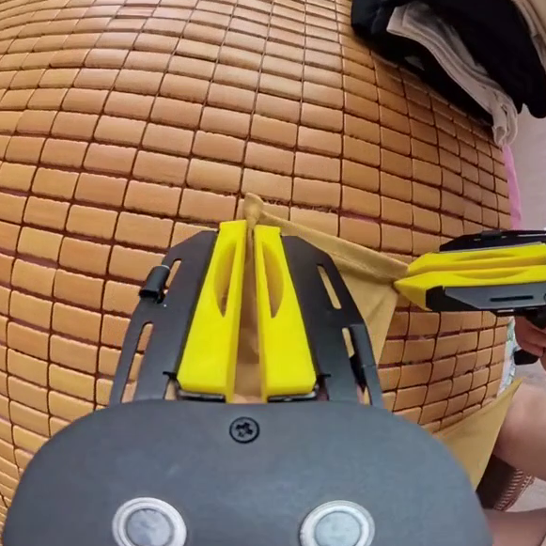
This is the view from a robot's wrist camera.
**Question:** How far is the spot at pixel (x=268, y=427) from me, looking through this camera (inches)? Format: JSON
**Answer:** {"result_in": 2.1}

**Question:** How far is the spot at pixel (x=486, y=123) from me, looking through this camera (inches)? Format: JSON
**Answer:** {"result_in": 9.6}

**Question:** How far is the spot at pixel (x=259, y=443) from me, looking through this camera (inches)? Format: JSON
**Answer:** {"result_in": 2.0}

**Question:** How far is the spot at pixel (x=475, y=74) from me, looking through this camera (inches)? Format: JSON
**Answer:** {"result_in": 7.9}

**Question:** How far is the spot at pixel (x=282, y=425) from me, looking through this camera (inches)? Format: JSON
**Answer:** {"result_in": 2.1}

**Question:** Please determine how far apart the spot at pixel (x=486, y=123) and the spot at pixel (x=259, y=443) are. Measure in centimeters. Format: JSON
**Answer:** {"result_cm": 40.6}

